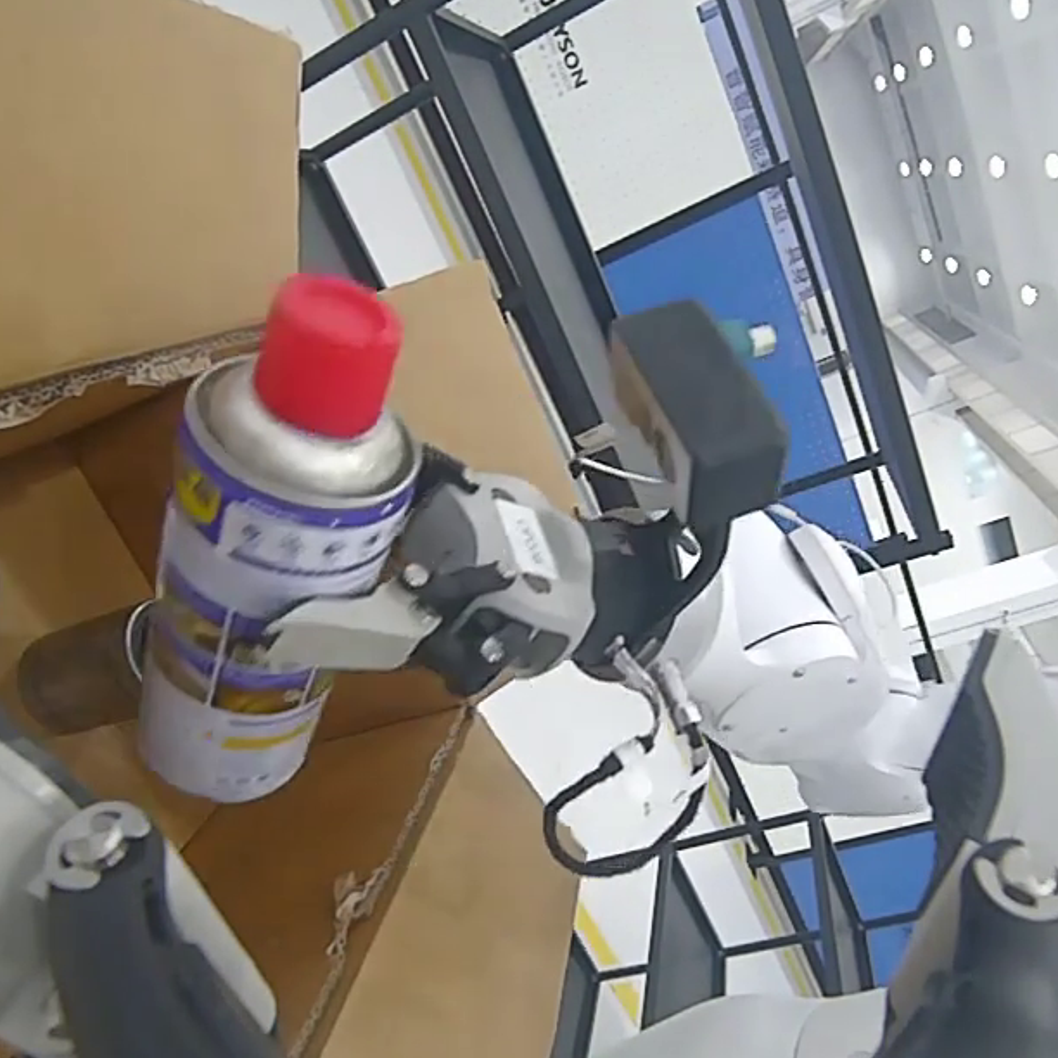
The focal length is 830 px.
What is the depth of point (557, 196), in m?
1.168
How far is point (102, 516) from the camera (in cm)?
44.8
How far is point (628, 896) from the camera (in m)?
2.568
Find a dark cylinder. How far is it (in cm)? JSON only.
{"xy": [73, 678], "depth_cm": 36.8}
